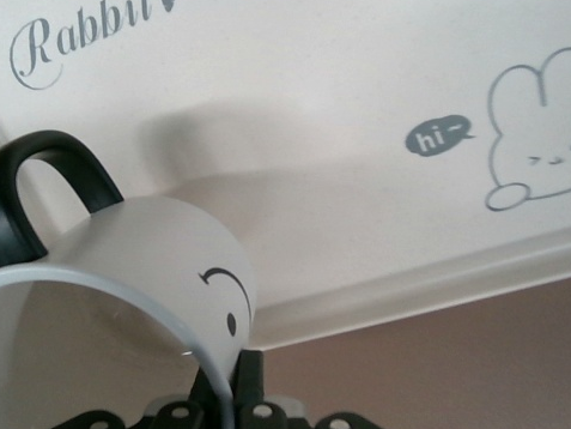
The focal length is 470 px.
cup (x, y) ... 115,321
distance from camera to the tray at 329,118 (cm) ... 20.5
